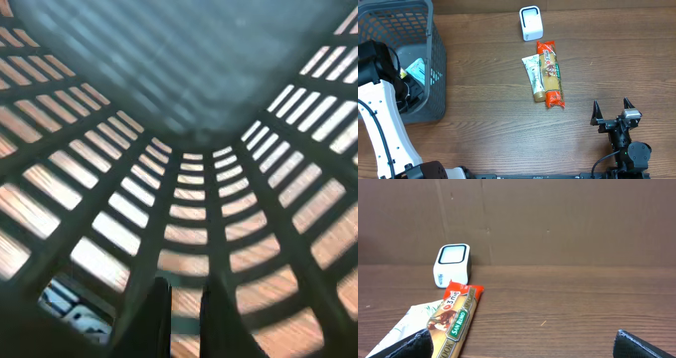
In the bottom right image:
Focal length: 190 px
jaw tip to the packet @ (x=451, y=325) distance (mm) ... 266
